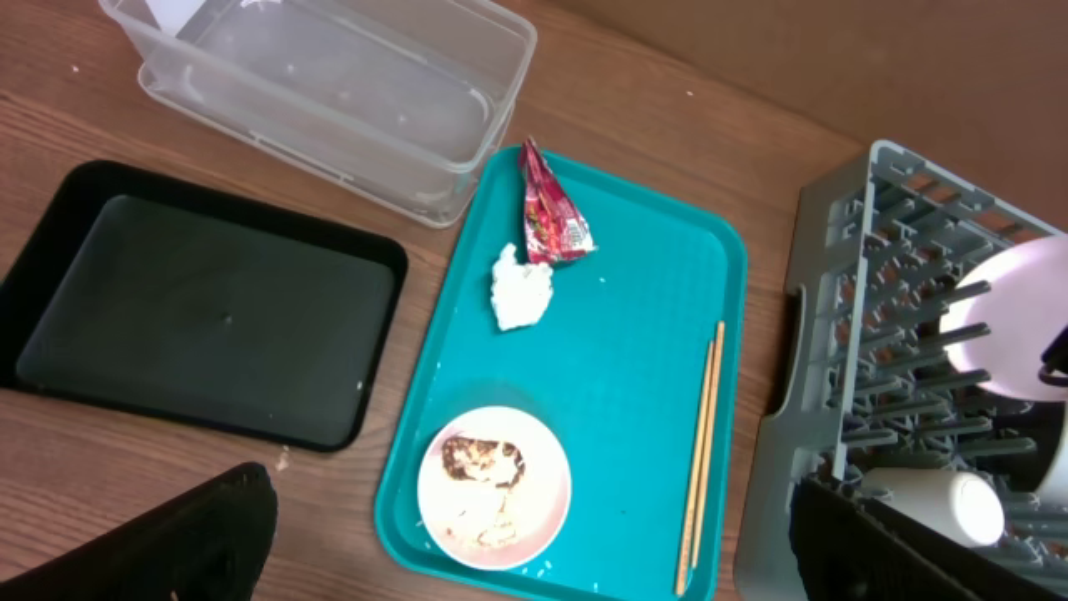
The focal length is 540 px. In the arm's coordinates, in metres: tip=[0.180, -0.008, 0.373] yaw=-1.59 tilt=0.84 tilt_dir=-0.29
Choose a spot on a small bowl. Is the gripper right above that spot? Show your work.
Small bowl: at (506, 424)
Where the gripper would land: (398, 494)
Error right in the image ≈ 0.085 m
Error up in the image ≈ 0.058 m
Image right, in the arm's axes = (cos(yaw), sin(yaw)) = (cos(-1.59), sin(-1.59)) = (-0.019, -1.000)
Image up, in the arm's axes = (-sin(yaw), cos(yaw)) = (1.000, -0.019)
Move = error right · image right + error up · image up = 0.085 · (-0.019, -1.000) + 0.058 · (1.000, -0.019) = (0.056, -0.086) m
New position = tip + move = (0.180, -0.008) + (0.056, -0.086) = (0.236, -0.094) m
Length of the move = √(0.056² + (-0.086)²) = 0.103 m
Lined up (within 0.02 m)? 0.103 ≥ 0.02, so no
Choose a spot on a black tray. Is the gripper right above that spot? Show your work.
Black tray: at (197, 303)
Where the gripper would land: (398, 494)
Error right in the image ≈ -0.176 m
Error up in the image ≈ 0.148 m
Image right, in the arm's axes = (cos(yaw), sin(yaw)) = (cos(-1.59), sin(-1.59)) = (-0.019, -1.000)
Image up, in the arm's axes = (-sin(yaw), cos(yaw)) = (1.000, -0.019)
Move = error right · image right + error up · image up = -0.176 · (-0.019, -1.000) + 0.148 · (1.000, -0.019) = (0.151, 0.173) m
New position = tip + move = (0.180, -0.008) + (0.151, 0.173) = (0.331, 0.165) m
Length of the move = √(0.151² + 0.173²) = 0.230 m
Lined up (within 0.02 m)? 0.230 ≥ 0.02, so no
